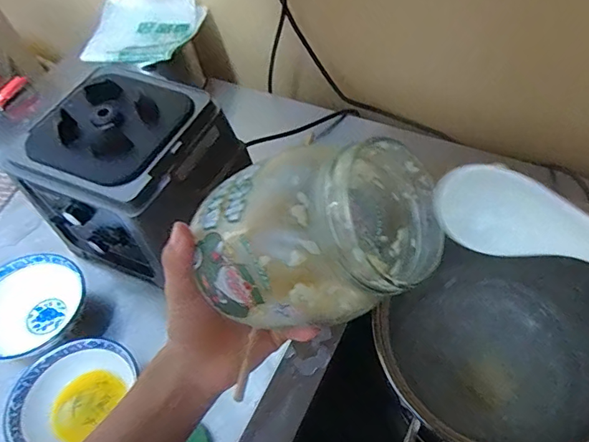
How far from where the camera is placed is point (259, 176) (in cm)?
24.2

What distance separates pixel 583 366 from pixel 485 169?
11.15 inches

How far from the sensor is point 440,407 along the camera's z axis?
0.361m

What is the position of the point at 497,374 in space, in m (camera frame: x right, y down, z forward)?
(0.189, 0.143, 0.365)

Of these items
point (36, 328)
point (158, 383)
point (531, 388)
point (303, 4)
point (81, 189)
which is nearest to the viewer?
point (158, 383)

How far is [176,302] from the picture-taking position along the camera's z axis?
0.290 m

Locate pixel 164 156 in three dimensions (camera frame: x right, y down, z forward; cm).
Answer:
(-15.7, -7.7, 61.0)

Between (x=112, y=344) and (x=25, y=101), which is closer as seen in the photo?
(x=112, y=344)

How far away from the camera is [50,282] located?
2.359 ft

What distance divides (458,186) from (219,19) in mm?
972

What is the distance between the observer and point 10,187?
2.878 feet

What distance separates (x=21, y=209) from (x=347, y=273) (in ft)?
2.665

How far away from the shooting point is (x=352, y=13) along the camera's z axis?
0.878 m

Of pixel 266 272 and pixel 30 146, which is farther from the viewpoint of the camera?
pixel 30 146

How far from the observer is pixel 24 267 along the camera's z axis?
71.4 cm

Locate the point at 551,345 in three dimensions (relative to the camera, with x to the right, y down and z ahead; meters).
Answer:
(0.242, 0.116, 0.363)

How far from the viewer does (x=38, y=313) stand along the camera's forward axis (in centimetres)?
71.0

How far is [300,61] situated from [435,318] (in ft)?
2.184

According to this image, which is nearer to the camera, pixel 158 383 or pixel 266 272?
pixel 266 272

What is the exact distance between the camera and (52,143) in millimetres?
642

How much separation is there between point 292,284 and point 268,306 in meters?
0.026

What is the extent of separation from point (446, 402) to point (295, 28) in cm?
73.1

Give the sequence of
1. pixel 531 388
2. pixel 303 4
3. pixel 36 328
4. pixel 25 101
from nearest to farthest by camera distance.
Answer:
pixel 531 388 → pixel 36 328 → pixel 303 4 → pixel 25 101
